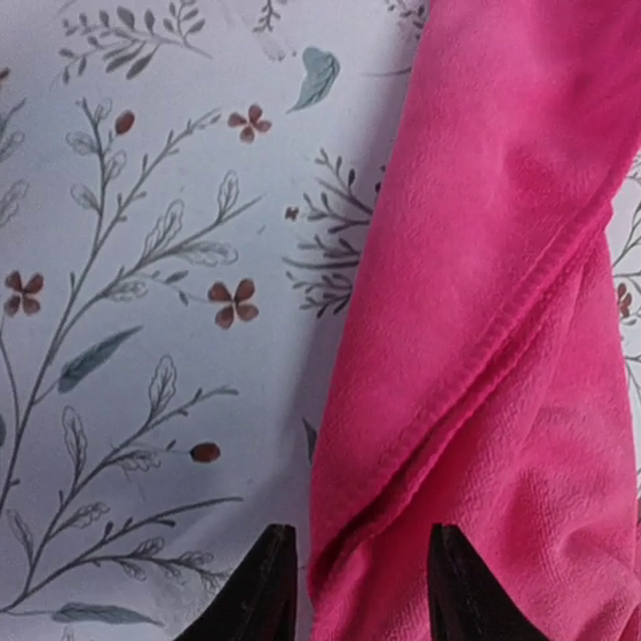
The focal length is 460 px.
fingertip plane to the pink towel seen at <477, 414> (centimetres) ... 3.4
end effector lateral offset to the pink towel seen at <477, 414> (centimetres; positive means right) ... 3.1
